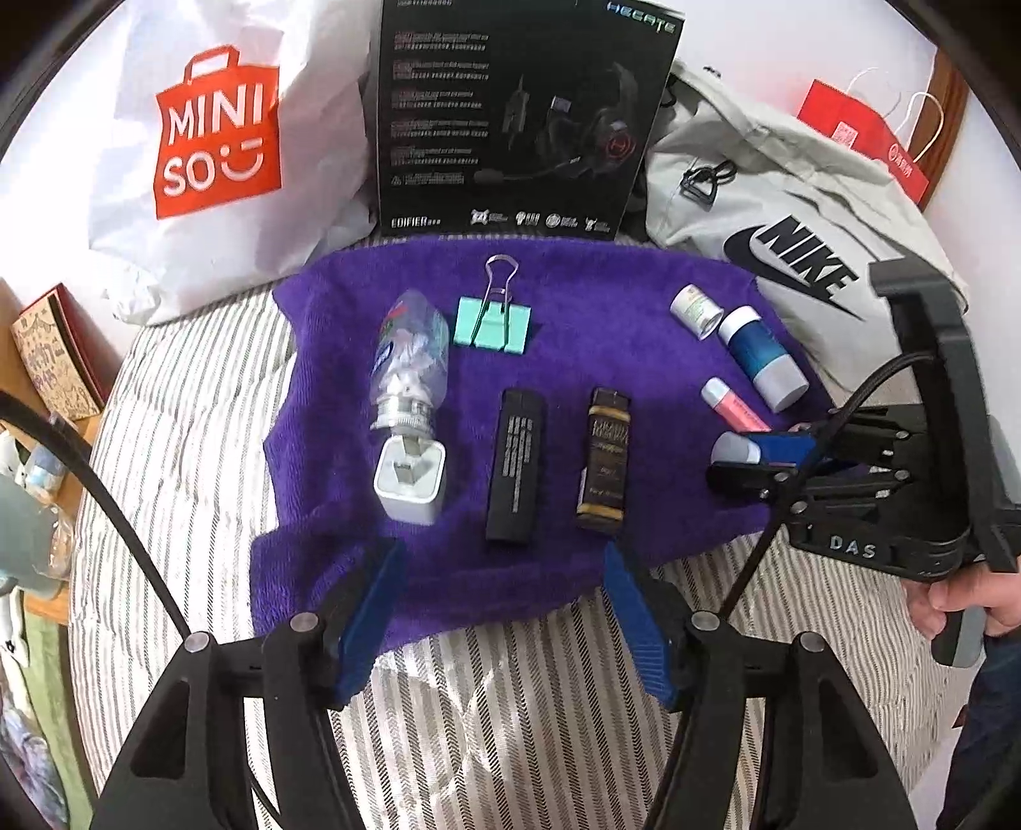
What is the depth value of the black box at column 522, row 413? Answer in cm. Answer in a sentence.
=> Relative to the camera, the black box at column 522, row 413 sits at a depth of 19.1 centimeters.
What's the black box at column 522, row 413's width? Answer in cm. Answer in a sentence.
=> Width-wise, the black box at column 522, row 413 comes in at 2.1 centimeters.
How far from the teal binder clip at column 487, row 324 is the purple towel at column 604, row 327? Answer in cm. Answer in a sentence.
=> Measured in 3D, the distance from the purple towel at column 604, row 327 to the teal binder clip at column 487, row 324 is 8.3 centimeters.
